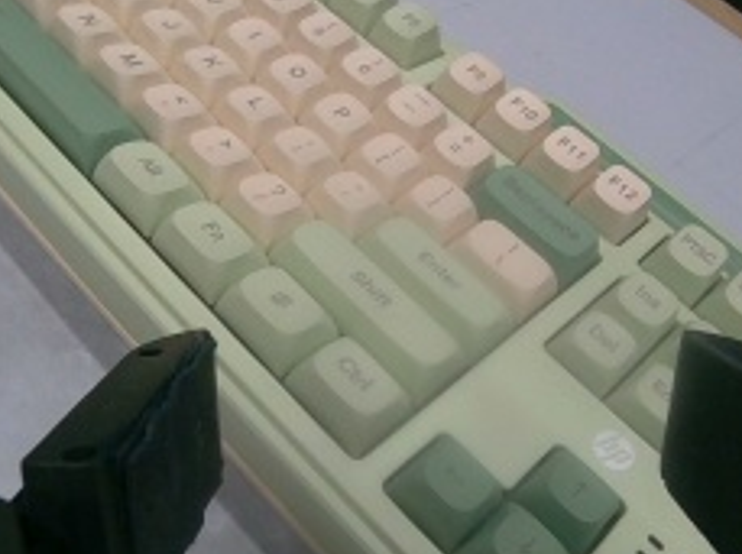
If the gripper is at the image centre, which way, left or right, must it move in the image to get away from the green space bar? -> Right.
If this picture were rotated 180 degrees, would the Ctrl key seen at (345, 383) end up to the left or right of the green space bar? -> Left.
